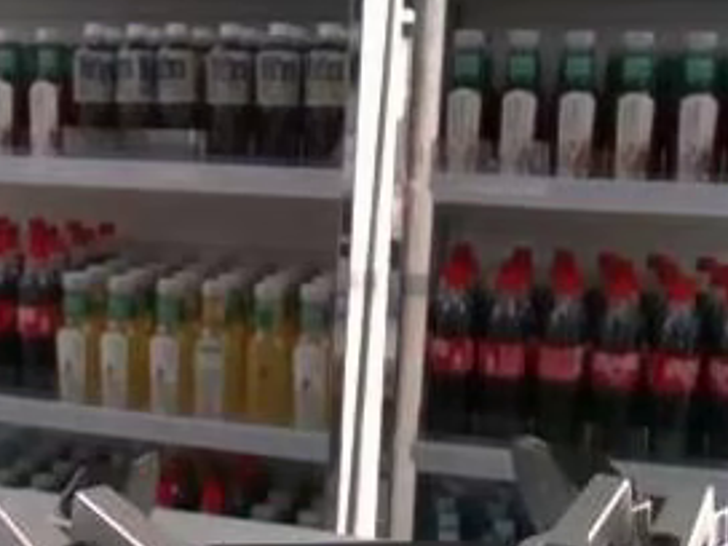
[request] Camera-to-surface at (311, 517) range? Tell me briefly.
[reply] That's 1.30m.
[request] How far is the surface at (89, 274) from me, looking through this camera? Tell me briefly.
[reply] Roughly 1.30m from the viewpoint.
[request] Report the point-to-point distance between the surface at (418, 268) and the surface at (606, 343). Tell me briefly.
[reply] They're about 0.26m apart.
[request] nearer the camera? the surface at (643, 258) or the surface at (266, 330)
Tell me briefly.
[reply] The surface at (266, 330), by the look of it.
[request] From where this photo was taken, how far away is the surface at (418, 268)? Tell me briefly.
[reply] Roughly 1.18m from the viewpoint.
